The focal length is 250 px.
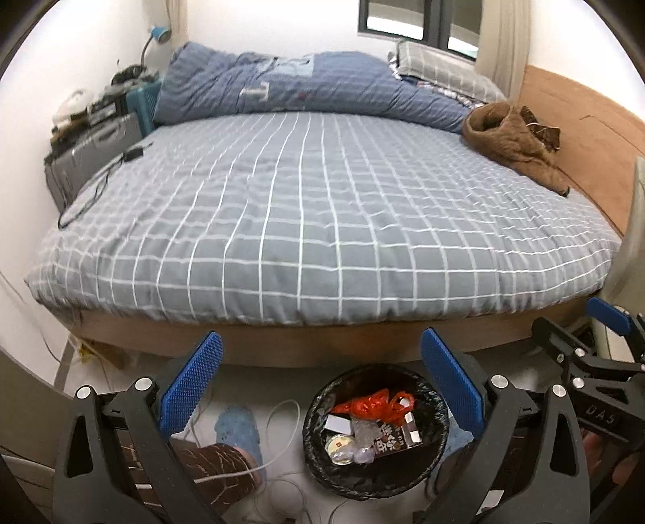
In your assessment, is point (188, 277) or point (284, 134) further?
point (284, 134)

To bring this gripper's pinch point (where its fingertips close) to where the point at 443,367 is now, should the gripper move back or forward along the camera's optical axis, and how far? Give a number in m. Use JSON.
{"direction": "back", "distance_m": 0.044}

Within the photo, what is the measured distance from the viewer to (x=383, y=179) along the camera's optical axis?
0.465 m

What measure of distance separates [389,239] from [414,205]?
0.124 m

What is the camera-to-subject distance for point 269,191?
396 millimetres

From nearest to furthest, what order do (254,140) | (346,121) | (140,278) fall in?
(140,278) → (254,140) → (346,121)

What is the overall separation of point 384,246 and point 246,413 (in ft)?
1.897

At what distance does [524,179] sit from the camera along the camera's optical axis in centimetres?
59.3

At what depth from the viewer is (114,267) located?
279 mm

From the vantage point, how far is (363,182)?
0.449 meters

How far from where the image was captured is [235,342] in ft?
1.232

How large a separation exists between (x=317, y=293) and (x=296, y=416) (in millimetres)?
504

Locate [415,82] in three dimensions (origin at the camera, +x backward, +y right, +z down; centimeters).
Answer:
(-86.4, 44.8, -85.1)

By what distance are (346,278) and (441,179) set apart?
375mm

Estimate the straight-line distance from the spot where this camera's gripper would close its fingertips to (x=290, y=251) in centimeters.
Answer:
18.4

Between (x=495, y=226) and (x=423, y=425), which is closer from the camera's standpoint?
(x=495, y=226)

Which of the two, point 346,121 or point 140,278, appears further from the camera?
point 346,121

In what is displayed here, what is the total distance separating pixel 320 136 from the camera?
671 mm

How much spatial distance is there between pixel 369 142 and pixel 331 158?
207 mm

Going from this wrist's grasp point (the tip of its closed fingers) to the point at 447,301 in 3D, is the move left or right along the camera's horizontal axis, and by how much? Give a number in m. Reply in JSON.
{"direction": "right", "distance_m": 0.170}

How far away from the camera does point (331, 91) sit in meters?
0.844

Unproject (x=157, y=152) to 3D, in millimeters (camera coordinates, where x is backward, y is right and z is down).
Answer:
(-598, -508, -351)

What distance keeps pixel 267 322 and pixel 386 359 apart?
0.882 ft

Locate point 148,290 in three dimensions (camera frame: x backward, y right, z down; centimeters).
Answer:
(-28.2, -23.5, 3.5)

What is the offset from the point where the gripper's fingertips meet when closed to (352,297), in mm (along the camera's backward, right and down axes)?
(-161, 38, 4)

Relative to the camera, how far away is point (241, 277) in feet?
0.955

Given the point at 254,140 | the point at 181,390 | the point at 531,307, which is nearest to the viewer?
the point at 181,390
